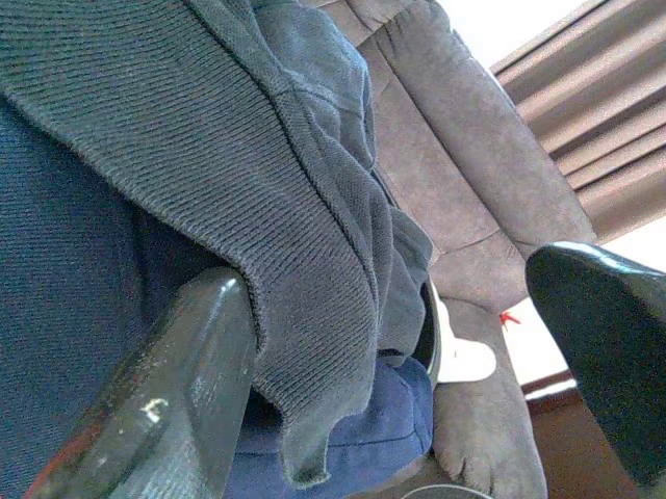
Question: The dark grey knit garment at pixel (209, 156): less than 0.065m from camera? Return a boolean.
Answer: False

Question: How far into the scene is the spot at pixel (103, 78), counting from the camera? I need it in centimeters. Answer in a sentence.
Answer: From the viewpoint of this photo, the spot at pixel (103, 78) is 8.9cm away.

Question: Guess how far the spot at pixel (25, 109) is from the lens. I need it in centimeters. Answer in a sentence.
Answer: Looking through the camera, the spot at pixel (25, 109) is about 8.2cm away.

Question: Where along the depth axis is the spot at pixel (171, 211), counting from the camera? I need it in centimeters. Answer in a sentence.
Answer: The spot at pixel (171, 211) sits 8.4cm from the camera.

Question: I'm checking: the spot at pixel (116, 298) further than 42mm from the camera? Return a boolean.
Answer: True

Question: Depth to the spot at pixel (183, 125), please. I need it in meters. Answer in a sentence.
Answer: The spot at pixel (183, 125) sits 0.093m from the camera.

